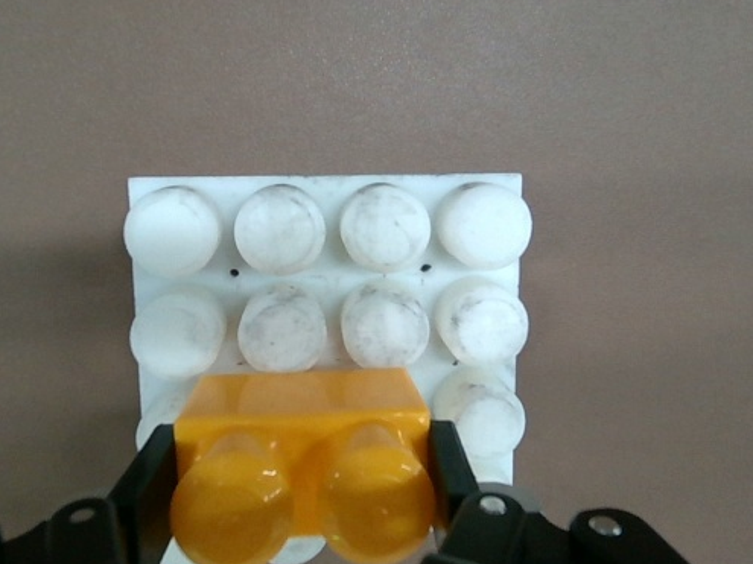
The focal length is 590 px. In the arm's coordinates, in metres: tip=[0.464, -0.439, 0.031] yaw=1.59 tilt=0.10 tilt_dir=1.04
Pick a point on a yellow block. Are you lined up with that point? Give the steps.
Yellow block: pixel (314, 453)
Spot straight below the gripper: (307, 448)
Gap right in the picture ≈ 0.001 m
Gap up in the picture ≈ 0.008 m
Picture right, in the arm's axes = (cos(yaw), sin(yaw)) = (cos(1.59), sin(1.59)) = (-0.019, 1.000)
Picture up, in the arm's axes = (-sin(yaw), cos(yaw)) = (-1.000, -0.019)
Move = gap right × picture right + gap up × picture up = 0.001 × (-0.019, 1.000) + 0.008 × (-1.000, -0.019) = (-0.008, 0.001) m
Target = tip + move = (0.464, -0.439) + (-0.008, 0.001) = (0.456, -0.438) m
Length of the move = √((-0.008)² + 0.001²) = 0.008 m
Lined up (within 0.02 m)? 0.008 < 0.02, so yes
